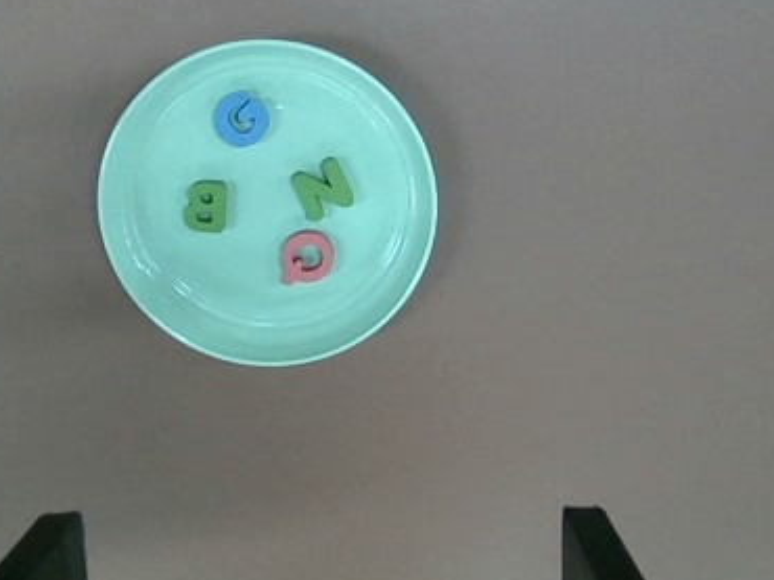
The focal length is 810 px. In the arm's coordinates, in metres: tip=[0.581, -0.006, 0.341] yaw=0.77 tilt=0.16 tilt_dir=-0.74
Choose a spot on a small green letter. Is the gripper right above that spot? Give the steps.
Small green letter: at (333, 189)
Going straight down, the gripper lands at: (347, 173)
Error right in the image ≈ -0.009 m
Error up in the image ≈ -0.009 m
Image right, in the arm's axes = (cos(yaw), sin(yaw)) = (cos(0.77), sin(0.77)) = (0.718, 0.696)
Image up, in the arm's axes = (-sin(yaw), cos(yaw)) = (-0.696, 0.718)
Move = error right × image right + error up × image up = -0.009 × (0.718, 0.696) + (-0.009) × (-0.696, 0.718) = (0.000, -0.013) m
Target = tip + move = (0.581, -0.006) + (0.000, -0.013) = (0.581, -0.019) m
Distance to move = √(0.000² + (-0.013)²) = 0.013 m
Lined up (within 0.02 m)? 0.013 < 0.02, so yes
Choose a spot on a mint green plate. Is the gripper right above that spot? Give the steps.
Mint green plate: at (220, 290)
Going straight down, the gripper lands at: (347, 173)
Error right in the image ≈ -0.082 m
Error up in the image ≈ -0.073 m
Image right, in the arm's axes = (cos(yaw), sin(yaw)) = (cos(0.77), sin(0.77)) = (0.718, 0.696)
Image up, in the arm's axes = (-sin(yaw), cos(yaw)) = (-0.696, 0.718)
Move = error right × image right + error up × image up = -0.082 × (0.718, 0.696) + (-0.073) × (-0.696, 0.718) = (-0.008, -0.109) m
Target = tip + move = (0.581, -0.006) + (-0.008, -0.109) = (0.573, -0.115) m
Distance to move = √((-0.008)² + (-0.109)²) = 0.109 m
Lined up (within 0.02 m)? 0.109 ≥ 0.02, so no
